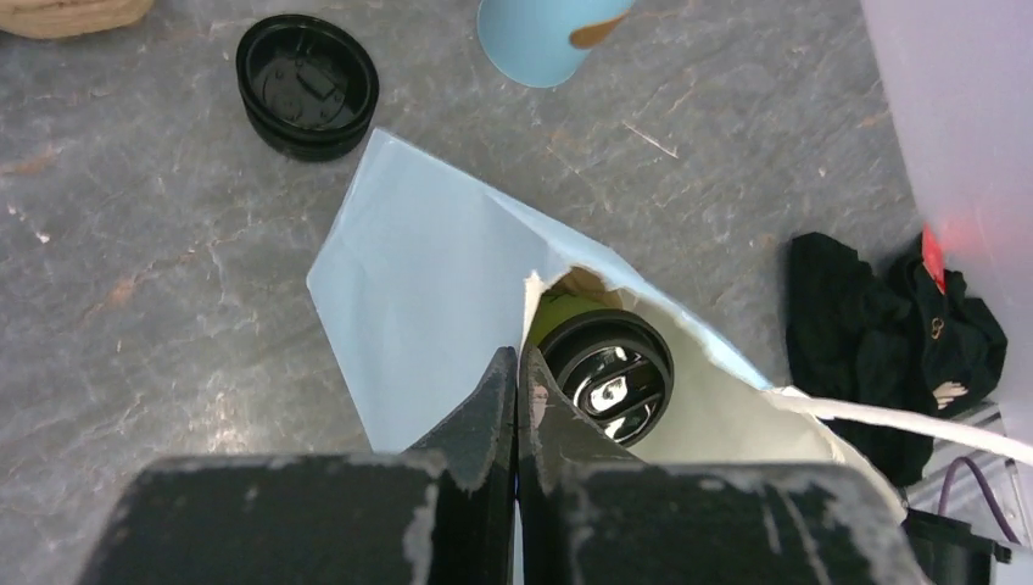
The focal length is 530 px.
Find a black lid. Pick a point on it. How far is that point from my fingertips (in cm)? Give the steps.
Where the fingertips would meet: pixel (518, 360), depth ≈ 14.9 cm
Black lid: pixel (306, 73), depth ≈ 36.6 cm
Forward = object depth - fingertip depth = 36.6 - 14.9 = 21.7 cm
Right of the fingertips ≈ -15.1 cm
Down from the fingertips ≈ -17.3 cm
Distance = √(forward² + right² + down²) = √(21.7² + (-15.1)² + (-17.3)²) = 31.6 cm
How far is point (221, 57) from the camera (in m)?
0.398
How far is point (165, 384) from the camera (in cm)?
36.1
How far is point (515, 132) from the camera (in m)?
0.476
